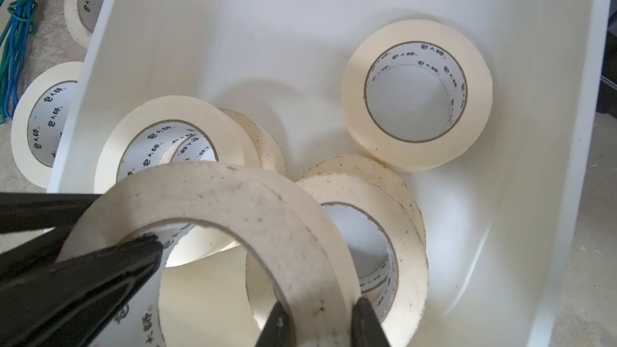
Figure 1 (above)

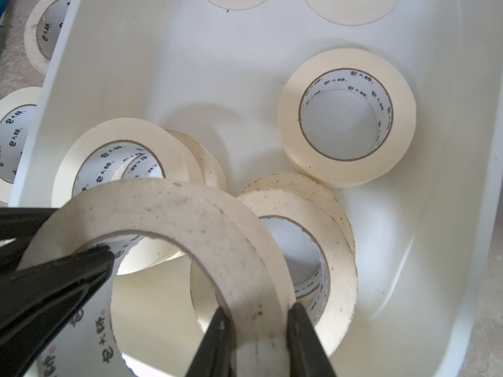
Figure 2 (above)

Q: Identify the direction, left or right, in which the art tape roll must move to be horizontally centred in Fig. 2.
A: left
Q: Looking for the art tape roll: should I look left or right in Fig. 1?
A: right
